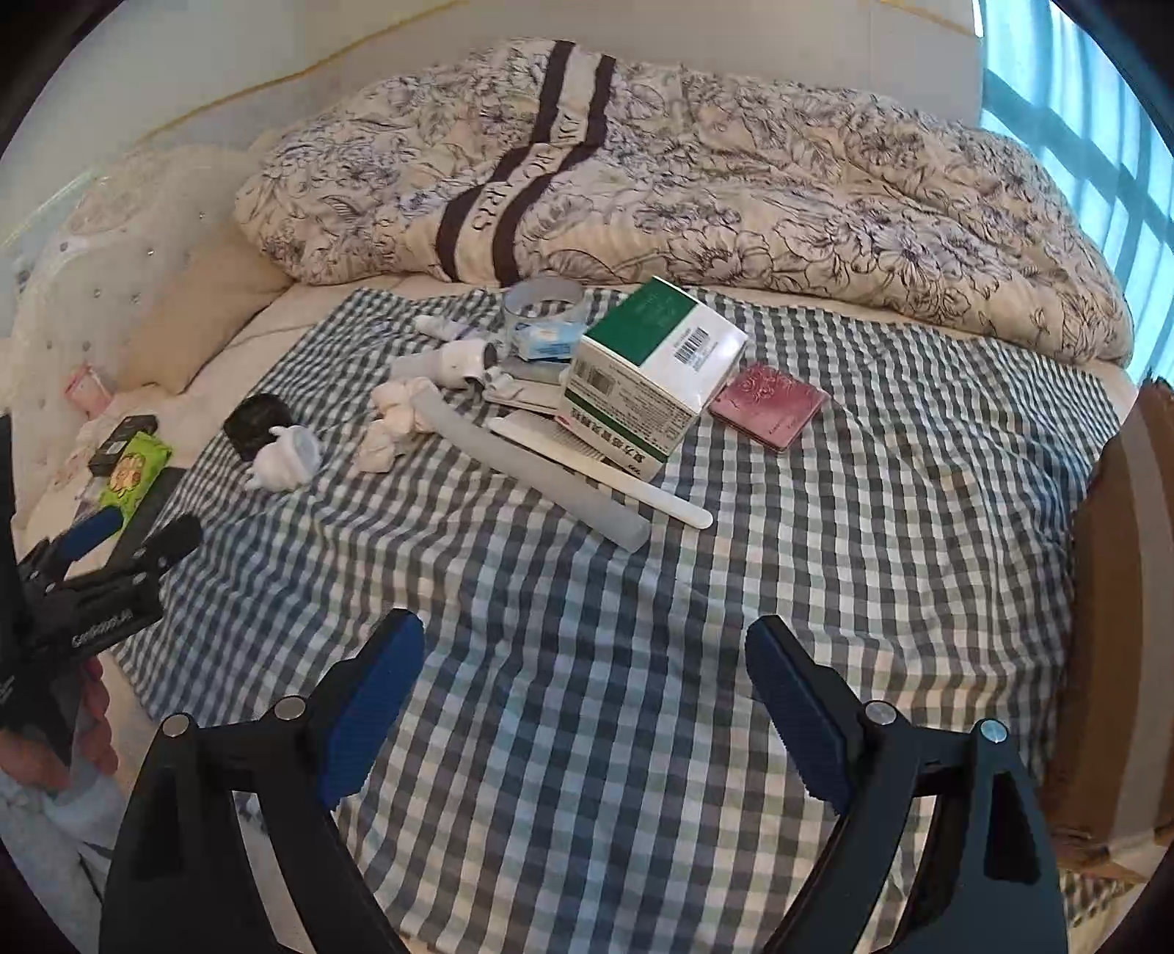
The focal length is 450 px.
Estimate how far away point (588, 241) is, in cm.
44.7
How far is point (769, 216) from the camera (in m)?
0.40
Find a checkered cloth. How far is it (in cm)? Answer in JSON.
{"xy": [580, 780], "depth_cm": 17.9}
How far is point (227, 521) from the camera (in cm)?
30.3
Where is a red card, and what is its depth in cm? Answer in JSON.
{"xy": [764, 402], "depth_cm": 31.2}
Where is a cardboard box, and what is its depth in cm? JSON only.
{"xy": [650, 365], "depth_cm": 23.0}
